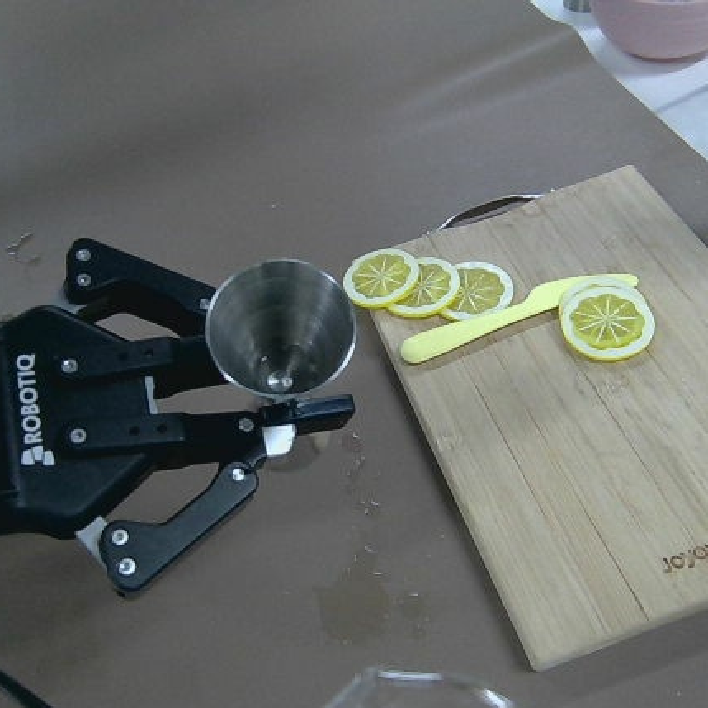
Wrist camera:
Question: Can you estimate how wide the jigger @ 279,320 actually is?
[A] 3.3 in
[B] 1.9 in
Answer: [B] 1.9 in

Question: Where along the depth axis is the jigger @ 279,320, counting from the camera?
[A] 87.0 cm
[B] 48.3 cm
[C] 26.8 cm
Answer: [C] 26.8 cm

